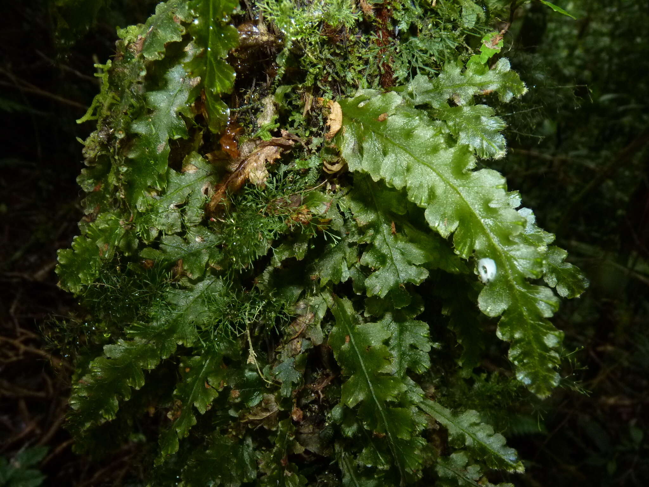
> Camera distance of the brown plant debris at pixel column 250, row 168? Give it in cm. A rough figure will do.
19 cm
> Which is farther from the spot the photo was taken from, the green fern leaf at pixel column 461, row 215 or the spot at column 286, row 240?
the spot at column 286, row 240
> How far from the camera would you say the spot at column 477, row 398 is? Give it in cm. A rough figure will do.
24 cm
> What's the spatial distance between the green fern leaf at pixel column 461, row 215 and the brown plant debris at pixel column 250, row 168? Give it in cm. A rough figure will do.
8 cm
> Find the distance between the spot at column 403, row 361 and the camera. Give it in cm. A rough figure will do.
19 cm
